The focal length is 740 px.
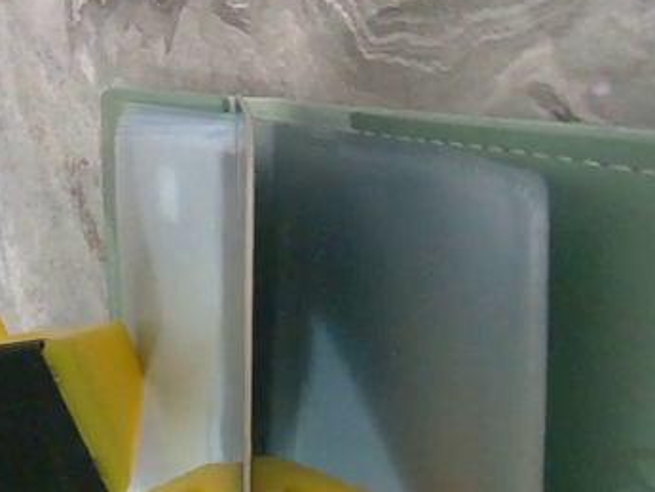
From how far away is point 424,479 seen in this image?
96mm

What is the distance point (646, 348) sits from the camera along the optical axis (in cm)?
7.6

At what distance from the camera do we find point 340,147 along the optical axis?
10.9cm

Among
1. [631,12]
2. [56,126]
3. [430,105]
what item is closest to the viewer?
[631,12]

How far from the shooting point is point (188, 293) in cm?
14.1

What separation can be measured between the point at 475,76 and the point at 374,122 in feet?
0.059

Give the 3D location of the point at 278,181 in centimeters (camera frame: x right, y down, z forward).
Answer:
(-0.8, -1.1, 12.2)

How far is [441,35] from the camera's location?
100mm

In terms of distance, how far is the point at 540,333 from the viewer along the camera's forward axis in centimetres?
8.3

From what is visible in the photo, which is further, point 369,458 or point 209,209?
point 209,209

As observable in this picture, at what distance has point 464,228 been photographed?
0.292 ft

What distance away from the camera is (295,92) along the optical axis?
0.427 ft

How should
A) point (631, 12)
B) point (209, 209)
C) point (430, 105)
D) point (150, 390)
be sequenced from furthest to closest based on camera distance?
point (150, 390), point (209, 209), point (430, 105), point (631, 12)

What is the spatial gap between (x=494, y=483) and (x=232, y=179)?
0.063 metres

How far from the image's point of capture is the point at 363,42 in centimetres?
11.3

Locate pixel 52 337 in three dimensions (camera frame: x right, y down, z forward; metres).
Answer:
(-0.054, 0.018, 0.141)

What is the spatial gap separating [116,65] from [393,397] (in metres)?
0.146

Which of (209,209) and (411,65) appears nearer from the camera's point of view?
(411,65)

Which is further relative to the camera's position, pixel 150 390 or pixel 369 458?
pixel 150 390

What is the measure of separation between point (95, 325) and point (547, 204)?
0.105 meters

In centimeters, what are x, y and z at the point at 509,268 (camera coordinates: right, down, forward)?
(2.0, 0.2, 8.4)

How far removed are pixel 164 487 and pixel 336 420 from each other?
3.5 centimetres
